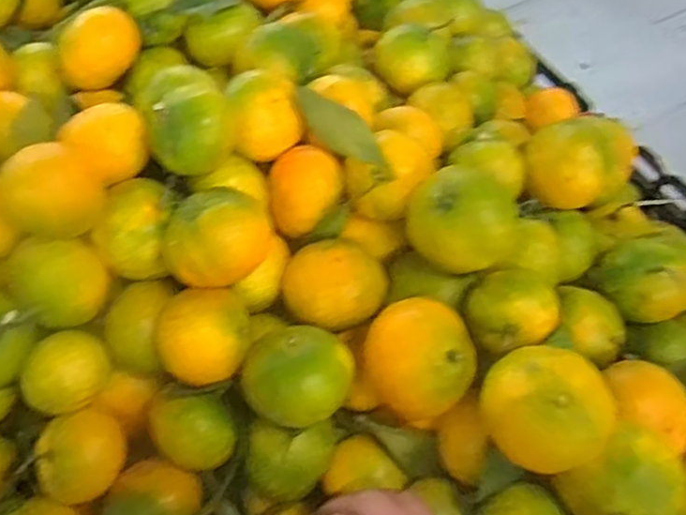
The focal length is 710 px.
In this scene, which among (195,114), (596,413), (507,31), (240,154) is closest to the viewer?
(596,413)

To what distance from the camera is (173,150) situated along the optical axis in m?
0.398

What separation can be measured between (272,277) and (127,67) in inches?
7.12

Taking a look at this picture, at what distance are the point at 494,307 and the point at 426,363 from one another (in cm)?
5.9

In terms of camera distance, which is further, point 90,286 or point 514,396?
point 90,286

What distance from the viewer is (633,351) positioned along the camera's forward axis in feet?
1.515

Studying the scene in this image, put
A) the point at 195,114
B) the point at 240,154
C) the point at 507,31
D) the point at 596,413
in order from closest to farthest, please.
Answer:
the point at 596,413
the point at 195,114
the point at 240,154
the point at 507,31

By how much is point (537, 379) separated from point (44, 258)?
26.9 centimetres

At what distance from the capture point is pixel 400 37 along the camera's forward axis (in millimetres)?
531

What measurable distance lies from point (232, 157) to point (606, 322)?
0.250 m

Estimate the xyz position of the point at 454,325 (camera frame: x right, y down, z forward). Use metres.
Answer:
(0.059, 0.036, 0.387)

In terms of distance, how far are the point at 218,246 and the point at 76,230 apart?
3.28 inches

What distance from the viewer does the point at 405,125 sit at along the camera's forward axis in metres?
0.468

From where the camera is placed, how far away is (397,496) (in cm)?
36.6

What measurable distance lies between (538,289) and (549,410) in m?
0.087

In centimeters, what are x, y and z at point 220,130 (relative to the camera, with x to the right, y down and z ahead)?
(-7.0, -7.2, 40.2)

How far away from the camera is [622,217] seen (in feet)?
1.772

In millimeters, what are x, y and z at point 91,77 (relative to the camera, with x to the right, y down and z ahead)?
(-166, -119, 461)

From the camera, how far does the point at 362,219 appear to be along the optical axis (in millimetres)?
450

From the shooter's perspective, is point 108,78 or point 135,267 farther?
point 108,78

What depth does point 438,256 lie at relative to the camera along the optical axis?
40.8cm

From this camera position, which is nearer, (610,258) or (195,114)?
(195,114)

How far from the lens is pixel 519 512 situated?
381 millimetres
